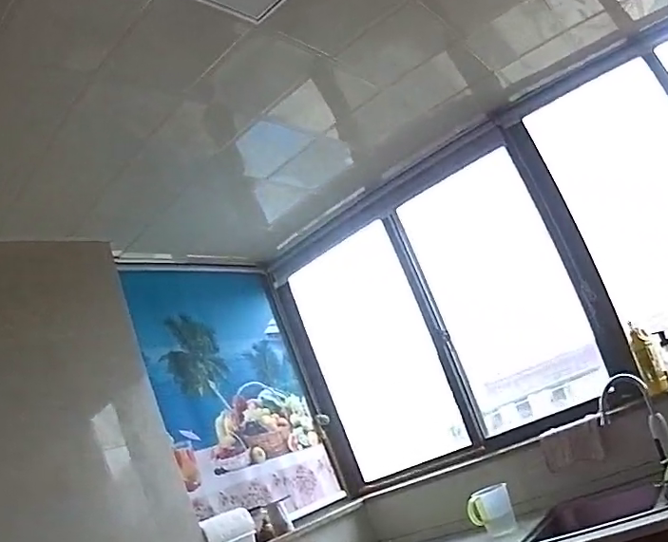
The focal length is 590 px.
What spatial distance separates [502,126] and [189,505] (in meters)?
1.852

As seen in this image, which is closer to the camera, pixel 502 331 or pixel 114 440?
pixel 114 440

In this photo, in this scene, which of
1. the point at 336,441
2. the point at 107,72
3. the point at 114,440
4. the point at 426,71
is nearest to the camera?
the point at 107,72

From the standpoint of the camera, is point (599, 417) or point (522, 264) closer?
point (599, 417)

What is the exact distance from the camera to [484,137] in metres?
2.330

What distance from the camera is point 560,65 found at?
6.821ft

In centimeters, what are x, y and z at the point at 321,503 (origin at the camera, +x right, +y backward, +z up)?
(-5.8, -240.8, -100.7)

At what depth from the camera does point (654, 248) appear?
193.4 centimetres

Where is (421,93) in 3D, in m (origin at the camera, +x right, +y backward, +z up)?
(0.298, -2.019, 0.647)

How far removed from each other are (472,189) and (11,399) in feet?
6.160

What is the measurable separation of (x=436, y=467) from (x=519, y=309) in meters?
0.743

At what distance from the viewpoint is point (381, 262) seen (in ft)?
8.569

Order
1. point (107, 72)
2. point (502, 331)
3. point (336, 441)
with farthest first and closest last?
point (336, 441) → point (502, 331) → point (107, 72)

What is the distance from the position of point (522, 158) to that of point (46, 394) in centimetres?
191.3

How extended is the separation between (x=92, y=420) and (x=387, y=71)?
1.440 metres

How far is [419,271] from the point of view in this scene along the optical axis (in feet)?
8.216

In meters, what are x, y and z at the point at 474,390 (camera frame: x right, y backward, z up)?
(0.580, -2.329, -0.480)

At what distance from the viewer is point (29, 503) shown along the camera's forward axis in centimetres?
138.8

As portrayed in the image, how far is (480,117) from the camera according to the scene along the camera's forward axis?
7.631 ft

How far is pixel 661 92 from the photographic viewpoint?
6.344 ft

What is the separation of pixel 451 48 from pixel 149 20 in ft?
3.166

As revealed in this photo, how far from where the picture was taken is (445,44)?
176.3 centimetres

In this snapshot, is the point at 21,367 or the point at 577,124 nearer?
the point at 21,367
